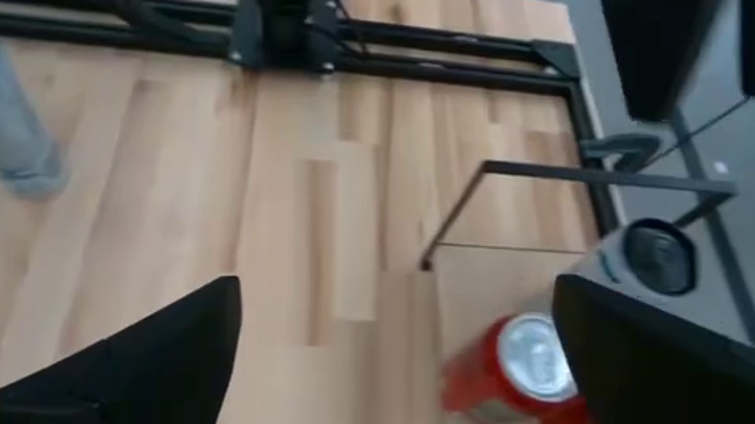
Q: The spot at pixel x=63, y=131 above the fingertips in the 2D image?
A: Yes.
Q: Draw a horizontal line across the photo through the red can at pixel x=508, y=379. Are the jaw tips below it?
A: No.
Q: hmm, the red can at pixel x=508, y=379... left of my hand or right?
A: Right, judging by the image.
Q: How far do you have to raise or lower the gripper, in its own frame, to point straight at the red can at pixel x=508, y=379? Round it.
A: You'd move 6 inches down.
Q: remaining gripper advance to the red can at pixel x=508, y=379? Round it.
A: About 6 inches.
